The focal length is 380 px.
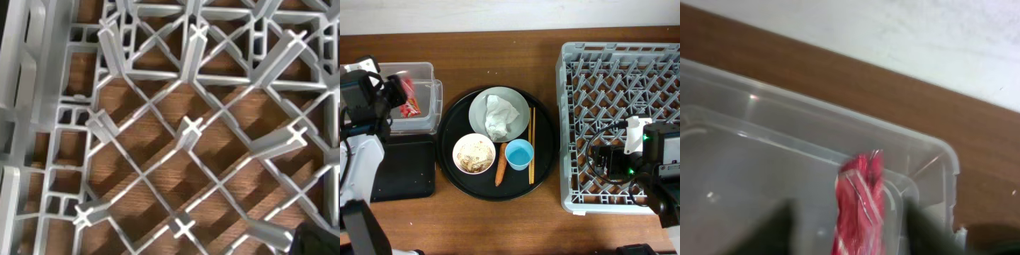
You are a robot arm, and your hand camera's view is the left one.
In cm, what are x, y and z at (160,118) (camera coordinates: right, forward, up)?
(-0.9, 30.0, 0.8)

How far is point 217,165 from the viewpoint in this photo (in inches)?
11.96

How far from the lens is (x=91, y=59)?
1.020 feet

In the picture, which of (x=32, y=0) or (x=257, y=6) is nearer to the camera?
(x=32, y=0)

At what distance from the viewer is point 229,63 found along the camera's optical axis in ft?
1.025

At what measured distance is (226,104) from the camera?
1.005 ft

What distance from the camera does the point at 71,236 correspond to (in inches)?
11.37

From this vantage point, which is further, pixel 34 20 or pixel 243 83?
pixel 243 83

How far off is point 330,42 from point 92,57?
0.613 ft

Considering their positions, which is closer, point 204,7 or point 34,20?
point 34,20

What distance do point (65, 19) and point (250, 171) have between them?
18.7cm

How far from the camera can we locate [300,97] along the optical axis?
31.2cm

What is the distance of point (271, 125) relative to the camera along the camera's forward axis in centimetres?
30.9

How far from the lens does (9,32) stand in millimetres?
212

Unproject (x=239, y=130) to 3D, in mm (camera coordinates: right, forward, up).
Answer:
(51, 301, -2)

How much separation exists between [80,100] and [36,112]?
0.049 metres

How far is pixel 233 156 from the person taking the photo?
30.5 centimetres

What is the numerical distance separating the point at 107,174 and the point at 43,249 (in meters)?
0.076

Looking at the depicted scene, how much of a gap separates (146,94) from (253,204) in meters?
0.115

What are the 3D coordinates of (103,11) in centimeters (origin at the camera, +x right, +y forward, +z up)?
(-5.6, 31.0, 9.9)

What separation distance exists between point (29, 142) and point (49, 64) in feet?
0.192
